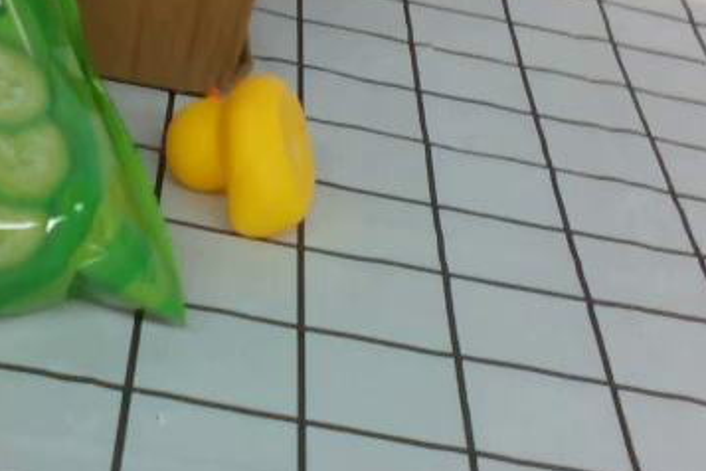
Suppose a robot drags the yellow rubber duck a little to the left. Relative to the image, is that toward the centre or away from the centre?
Away from the centre
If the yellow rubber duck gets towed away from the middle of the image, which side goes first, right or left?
Left
